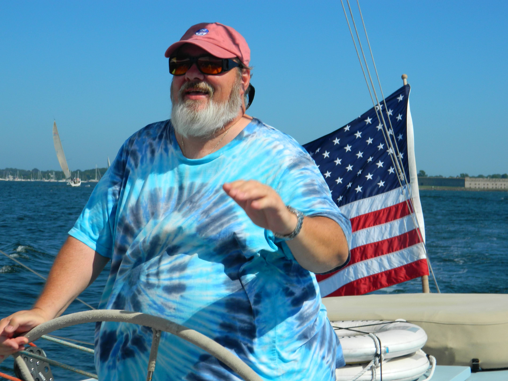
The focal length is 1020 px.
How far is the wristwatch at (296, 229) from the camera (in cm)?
242.0
